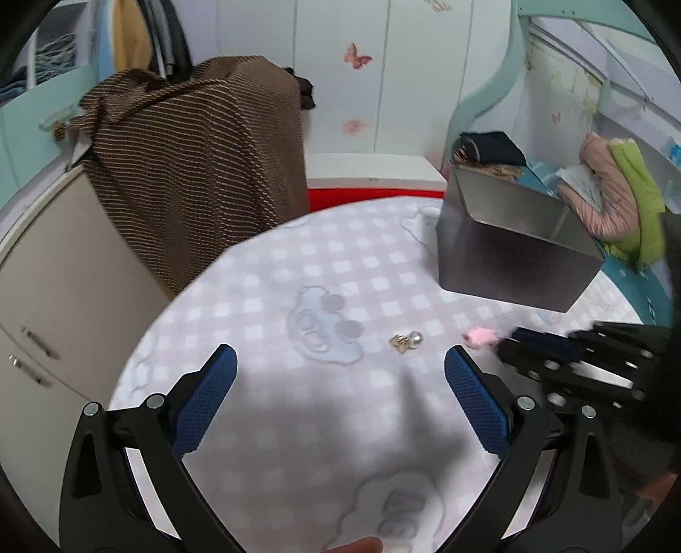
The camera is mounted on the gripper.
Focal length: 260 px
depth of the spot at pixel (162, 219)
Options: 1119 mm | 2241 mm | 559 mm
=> 559 mm
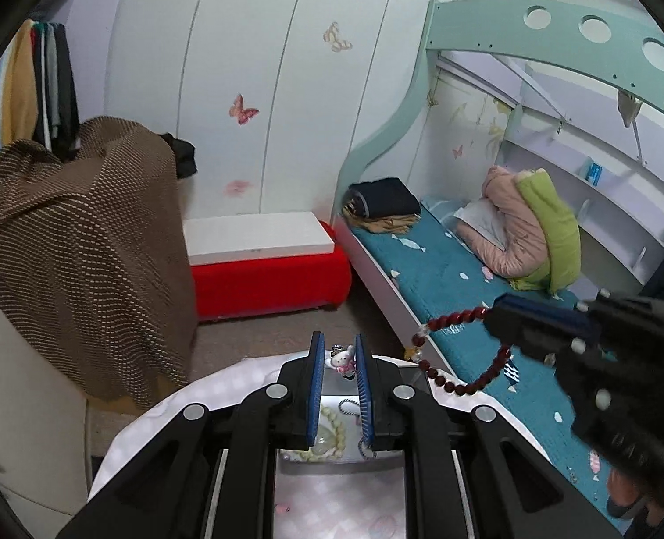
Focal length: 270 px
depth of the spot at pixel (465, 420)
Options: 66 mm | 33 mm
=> 66 mm
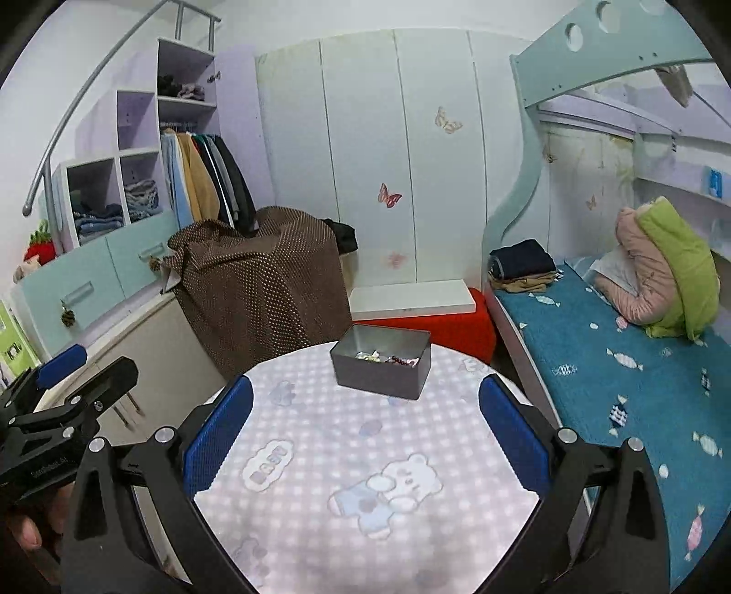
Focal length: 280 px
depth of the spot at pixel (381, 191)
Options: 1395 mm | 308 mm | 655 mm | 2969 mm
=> 1395 mm
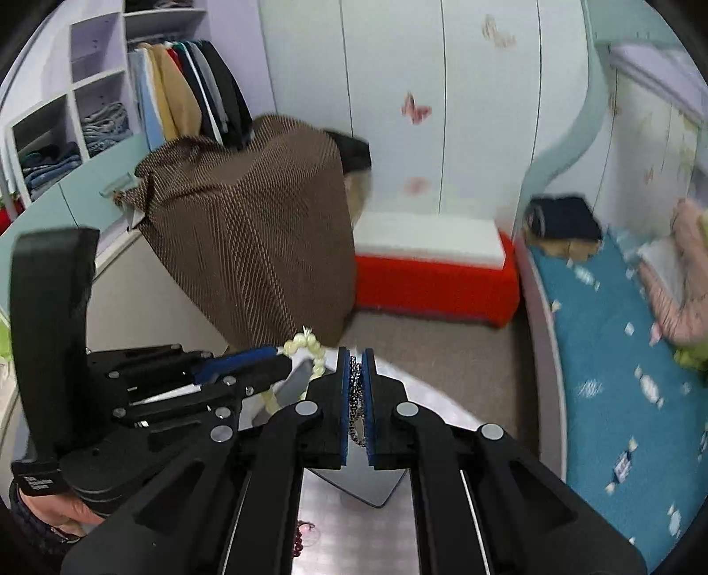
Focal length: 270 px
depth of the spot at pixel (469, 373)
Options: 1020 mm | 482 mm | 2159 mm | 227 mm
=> 1020 mm
